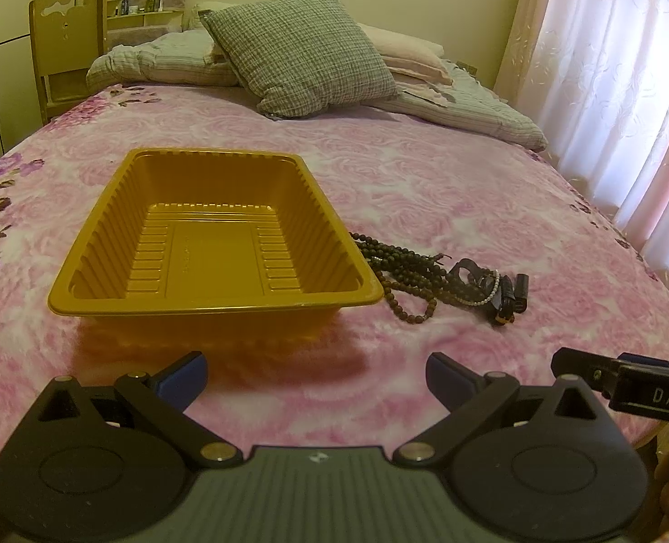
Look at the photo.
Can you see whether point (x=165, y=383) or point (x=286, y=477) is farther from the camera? Point (x=165, y=383)
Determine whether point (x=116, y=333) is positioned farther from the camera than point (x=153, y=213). No
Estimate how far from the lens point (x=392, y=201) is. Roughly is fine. Approx. 504 mm
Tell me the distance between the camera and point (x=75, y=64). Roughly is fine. Approx. 844 mm
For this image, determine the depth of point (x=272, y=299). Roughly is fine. Approx. 194 mm
